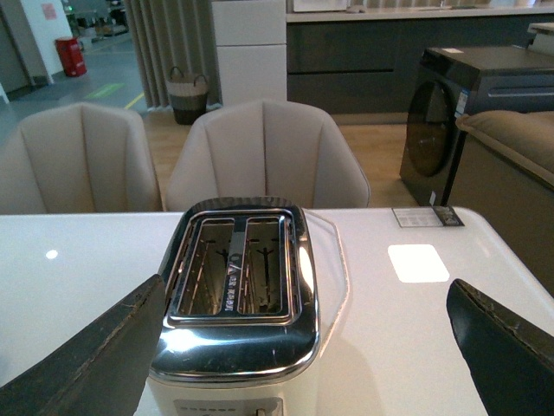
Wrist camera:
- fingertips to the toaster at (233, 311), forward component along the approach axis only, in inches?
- In the gripper's forward direction, the gap from the tips to the toaster at (233, 311) measures 5.4 inches.
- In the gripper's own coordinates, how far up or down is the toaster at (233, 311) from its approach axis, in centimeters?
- The up/down move of the end effector in its own frame that lines it up with the toaster at (233, 311) is 15.1 centimeters down.
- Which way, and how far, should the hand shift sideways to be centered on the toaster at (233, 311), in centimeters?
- Measured left/right from the fingertips, the toaster at (233, 311) sits 4.6 centimeters left.
